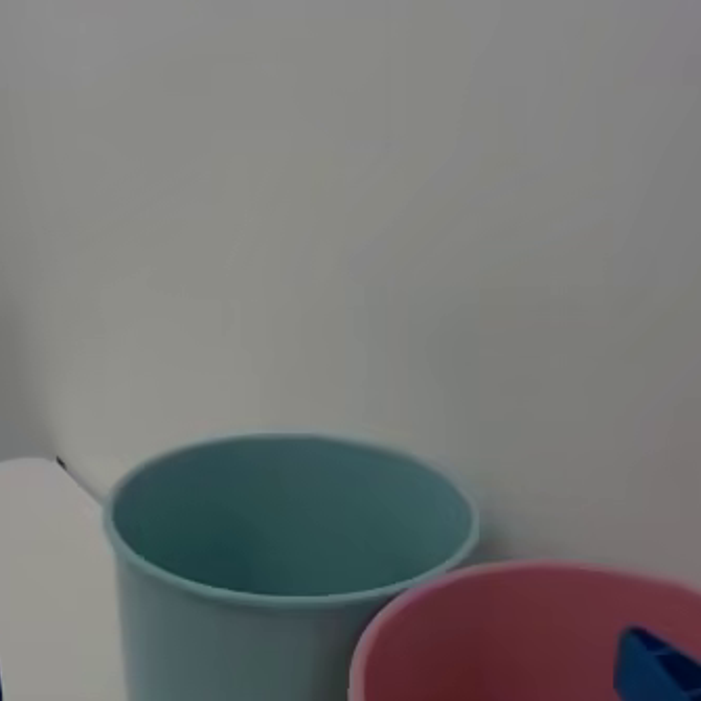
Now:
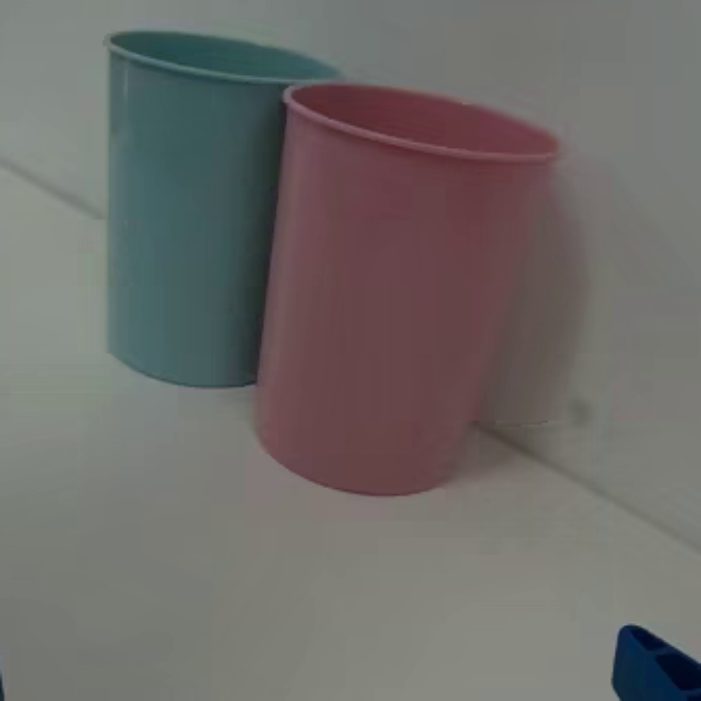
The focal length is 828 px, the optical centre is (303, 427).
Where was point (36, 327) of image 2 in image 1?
out of view
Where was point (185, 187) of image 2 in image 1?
out of view
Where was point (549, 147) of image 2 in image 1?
out of view
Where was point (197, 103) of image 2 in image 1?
[224, 638]
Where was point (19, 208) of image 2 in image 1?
[100, 579]
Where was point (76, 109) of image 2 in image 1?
hidden
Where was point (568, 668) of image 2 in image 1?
out of view
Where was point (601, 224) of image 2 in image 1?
out of view
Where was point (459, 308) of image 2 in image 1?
out of view
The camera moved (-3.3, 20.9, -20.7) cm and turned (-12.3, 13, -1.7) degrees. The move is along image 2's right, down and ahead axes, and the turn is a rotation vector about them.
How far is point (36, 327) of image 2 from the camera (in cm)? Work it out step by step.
In image 1: out of view, so can't triangulate
Estimated depth ~ 65.2 cm
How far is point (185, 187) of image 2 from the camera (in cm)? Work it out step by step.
In image 1: out of view, so can't triangulate
Estimated depth ~ 53.1 cm
